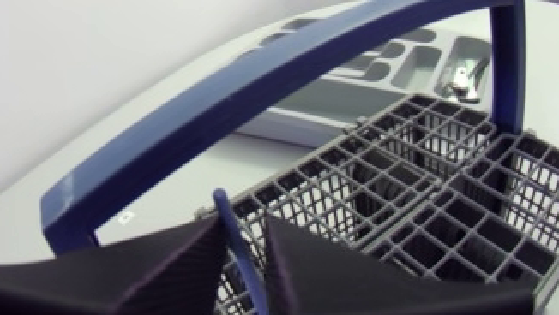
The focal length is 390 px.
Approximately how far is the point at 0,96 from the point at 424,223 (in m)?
0.59

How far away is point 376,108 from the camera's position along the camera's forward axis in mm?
426

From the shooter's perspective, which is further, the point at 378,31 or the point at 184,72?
the point at 184,72

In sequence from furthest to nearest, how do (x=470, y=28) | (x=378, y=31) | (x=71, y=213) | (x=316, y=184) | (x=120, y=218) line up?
1. (x=470, y=28)
2. (x=120, y=218)
3. (x=316, y=184)
4. (x=378, y=31)
5. (x=71, y=213)

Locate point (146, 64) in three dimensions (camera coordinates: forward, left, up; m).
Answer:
(0.687, 0.250, 0.173)

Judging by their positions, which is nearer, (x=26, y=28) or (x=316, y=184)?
(x=316, y=184)

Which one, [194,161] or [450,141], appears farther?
[194,161]

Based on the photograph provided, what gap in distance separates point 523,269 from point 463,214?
0.04 meters

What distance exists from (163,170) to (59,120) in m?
0.60

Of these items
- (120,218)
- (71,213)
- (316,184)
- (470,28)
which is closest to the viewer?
(71,213)

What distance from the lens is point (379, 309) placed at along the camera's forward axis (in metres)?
0.04

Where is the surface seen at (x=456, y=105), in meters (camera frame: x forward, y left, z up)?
(0.222, -0.110, 0.031)

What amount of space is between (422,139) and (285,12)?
0.83 m

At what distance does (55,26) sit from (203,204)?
405mm

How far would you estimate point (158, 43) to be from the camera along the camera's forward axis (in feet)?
2.28

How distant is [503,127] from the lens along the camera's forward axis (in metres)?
0.19

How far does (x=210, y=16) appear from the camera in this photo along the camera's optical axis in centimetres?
77.4

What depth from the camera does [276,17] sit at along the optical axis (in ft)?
3.09

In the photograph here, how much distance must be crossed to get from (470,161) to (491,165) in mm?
12

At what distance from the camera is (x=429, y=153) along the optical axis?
0.20 m

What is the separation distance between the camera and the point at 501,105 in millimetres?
185

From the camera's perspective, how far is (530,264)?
144 mm

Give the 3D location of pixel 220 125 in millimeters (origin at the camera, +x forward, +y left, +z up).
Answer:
(89, 14, 7)
